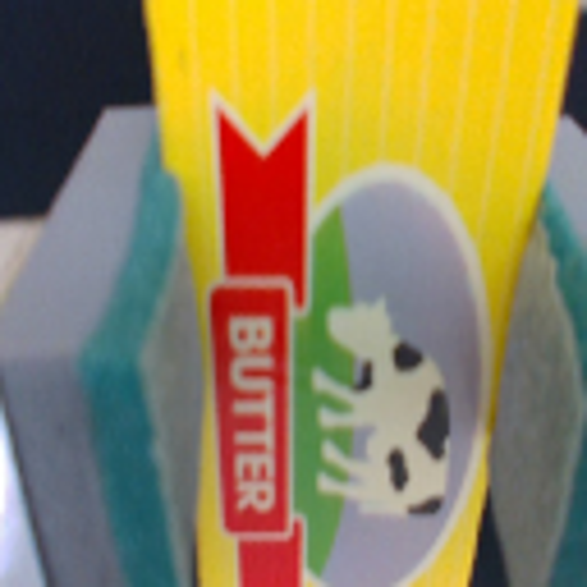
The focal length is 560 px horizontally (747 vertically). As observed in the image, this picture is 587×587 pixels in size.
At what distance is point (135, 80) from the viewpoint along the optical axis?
14.5cm

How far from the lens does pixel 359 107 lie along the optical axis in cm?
6.0

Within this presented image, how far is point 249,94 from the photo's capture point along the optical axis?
60 mm

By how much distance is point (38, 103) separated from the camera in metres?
0.147

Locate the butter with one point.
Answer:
[346, 277]

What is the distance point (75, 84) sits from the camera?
5.71 inches

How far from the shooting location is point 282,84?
59 mm

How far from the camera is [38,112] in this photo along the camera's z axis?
0.148 meters
